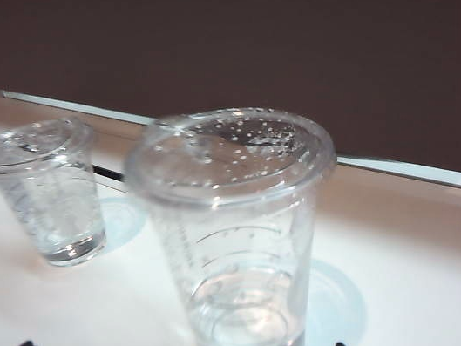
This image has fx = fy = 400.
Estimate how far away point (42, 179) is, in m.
0.300
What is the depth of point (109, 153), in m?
0.553
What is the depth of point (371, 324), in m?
0.264
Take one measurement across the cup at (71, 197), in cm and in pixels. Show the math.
Actual span ≈ 12.4 cm
Edge pixels: (16, 128), (105, 240)
Span in the image = sqrt((105 - 16)^2 + (240 - 128)^2) = 143 px
